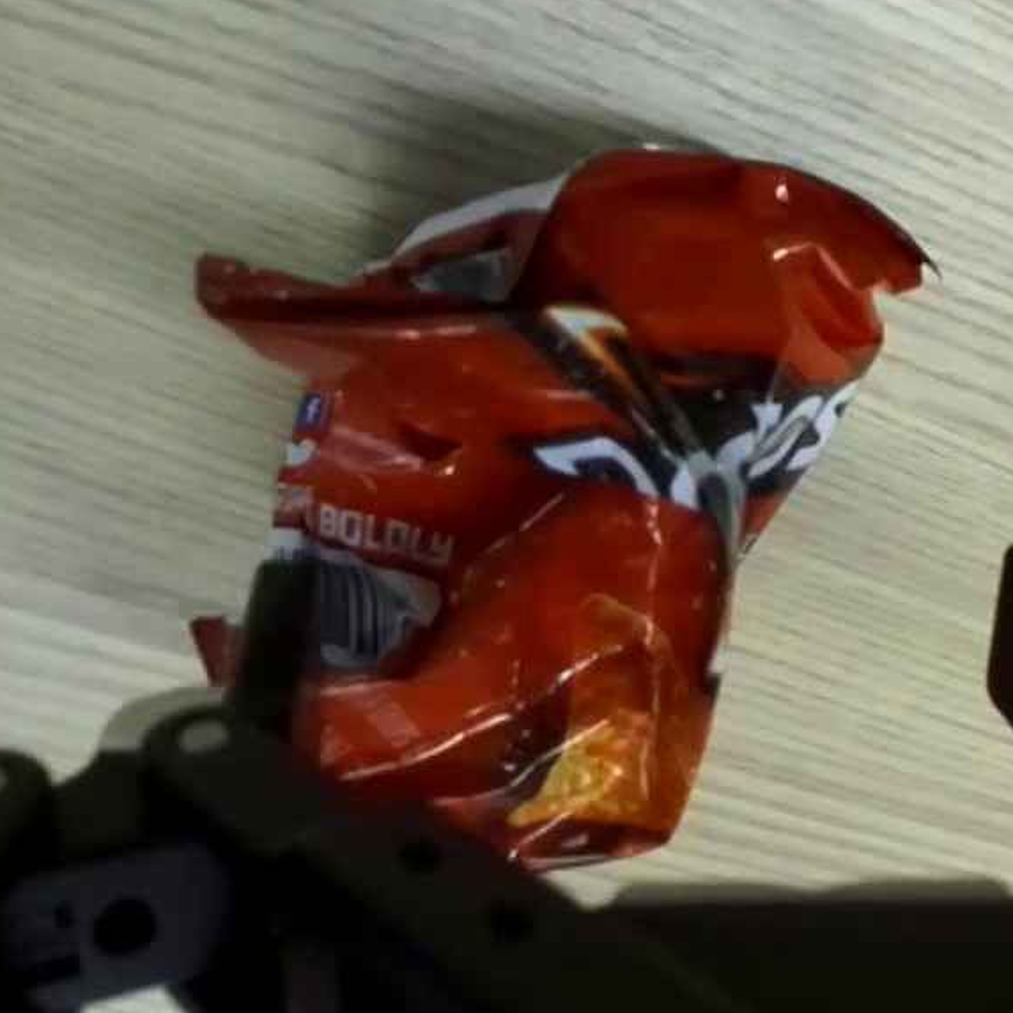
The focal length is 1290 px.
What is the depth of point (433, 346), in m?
0.160
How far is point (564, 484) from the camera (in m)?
0.178
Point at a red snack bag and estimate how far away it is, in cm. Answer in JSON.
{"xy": [590, 362], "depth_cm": 15.5}
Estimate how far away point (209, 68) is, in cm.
20.0
